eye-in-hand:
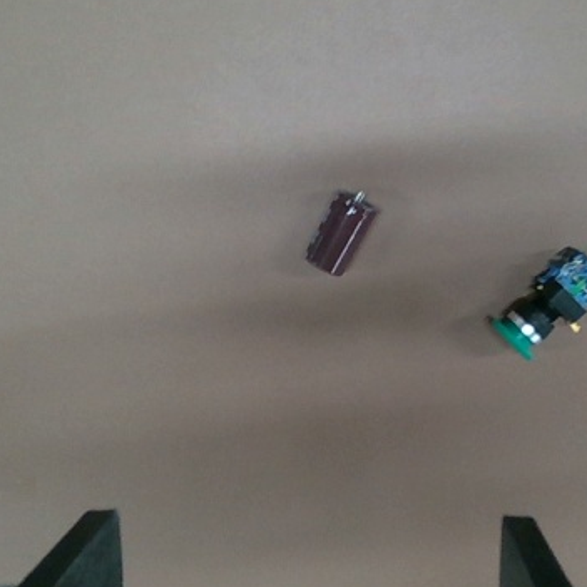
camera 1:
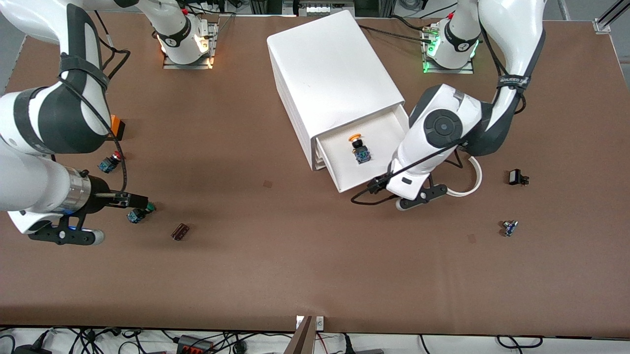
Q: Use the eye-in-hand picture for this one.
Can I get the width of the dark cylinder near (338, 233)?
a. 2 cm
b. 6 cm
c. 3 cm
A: c
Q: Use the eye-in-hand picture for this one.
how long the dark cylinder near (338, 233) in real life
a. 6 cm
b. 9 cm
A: a
